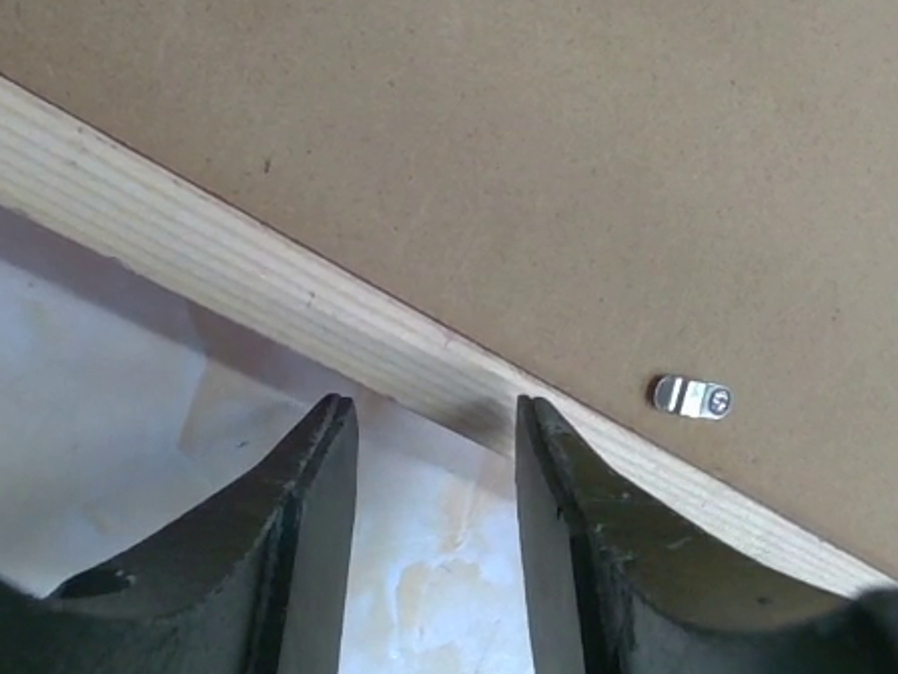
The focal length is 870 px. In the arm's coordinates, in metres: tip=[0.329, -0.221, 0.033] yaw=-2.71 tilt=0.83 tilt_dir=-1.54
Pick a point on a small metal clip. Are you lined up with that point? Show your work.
Small metal clip: at (694, 398)
Where the gripper would land if it went straight down: (435, 419)
Error right in the picture ≈ 0.065 m
Error up in the picture ≈ -0.005 m (as if seen from straight overhead; perspective puts the point's pixel above the landing spot)
Picture right, in the arm's axes = (cos(yaw), sin(yaw)) = (cos(-2.71), sin(-2.71)) = (-0.908, -0.418)
Picture up, in the arm's axes = (-sin(yaw), cos(yaw)) = (0.418, -0.908)
Move = error right × picture right + error up × picture up = 0.065 × (-0.908, -0.418) + (-0.005) × (0.418, -0.908) = (-0.061, -0.023) m
Target = tip + move = (0.329, -0.221) + (-0.061, -0.023) = (0.268, -0.244) m
Distance to move = √((-0.061)² + (-0.023)²) = 0.065 m
Lined up (within 0.02 m)? 0.065 ≥ 0.02, so no
